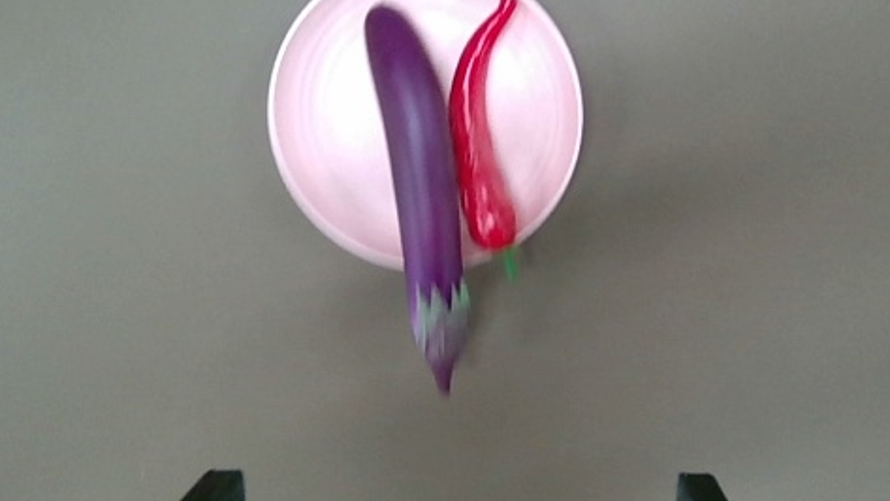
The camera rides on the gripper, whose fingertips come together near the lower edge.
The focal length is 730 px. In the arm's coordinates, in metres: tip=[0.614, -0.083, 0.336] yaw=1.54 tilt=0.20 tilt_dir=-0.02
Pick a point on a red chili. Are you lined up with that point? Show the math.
Red chili: at (490, 213)
Where the gripper would land: (492, 171)
Error right in the image ≈ -0.002 m
Error up in the image ≈ -0.026 m
Image right, in the arm's axes = (cos(yaw), sin(yaw)) = (cos(1.54), sin(1.54)) = (0.031, 1.000)
Image up, in the arm's axes = (-sin(yaw), cos(yaw)) = (-1.000, 0.031)
Move = error right × image right + error up × image up = -0.002 × (0.031, 1.000) + (-0.026) × (-1.000, 0.031) = (0.026, -0.003) m
New position = tip + move = (0.614, -0.083) + (0.026, -0.003) = (0.640, -0.086) m
Distance to move = √(0.026² + (-0.003)²) = 0.026 m
Lined up (within 0.02 m)? 0.026 ≥ 0.02, so no
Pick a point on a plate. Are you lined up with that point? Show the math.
Plate: at (326, 125)
Where the gripper would land: (492, 171)
Error right in the image ≈ -0.108 m
Error up in the image ≈ 0.029 m
Image right, in the arm's axes = (cos(yaw), sin(yaw)) = (cos(1.54), sin(1.54)) = (0.031, 1.000)
Image up, in the arm's axes = (-sin(yaw), cos(yaw)) = (-1.000, 0.031)
Move = error right × image right + error up × image up = -0.108 × (0.031, 1.000) + 0.029 × (-1.000, 0.031) = (-0.032, -0.107) m
New position = tip + move = (0.614, -0.083) + (-0.032, -0.107) = (0.582, -0.190) m
Distance to move = √((-0.032)² + (-0.107)²) = 0.112 m
Lined up (within 0.02 m)? 0.112 ≥ 0.02, so no
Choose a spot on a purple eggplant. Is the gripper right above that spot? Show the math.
Purple eggplant: at (411, 96)
Where the gripper would land: (492, 171)
Error right in the image ≈ -0.047 m
Error up in the image ≈ 0.051 m
Image right, in the arm's axes = (cos(yaw), sin(yaw)) = (cos(1.54), sin(1.54)) = (0.031, 1.000)
Image up, in the arm's axes = (-sin(yaw), cos(yaw)) = (-1.000, 0.031)
Move = error right × image right + error up × image up = -0.047 × (0.031, 1.000) + 0.051 × (-1.000, 0.031) = (-0.052, -0.045) m
New position = tip + move = (0.614, -0.083) + (-0.052, -0.045) = (0.562, -0.128) m
Distance to move = √((-0.052)² + (-0.045)²) = 0.069 m
Lined up (within 0.02 m)? 0.069 ≥ 0.02, so no
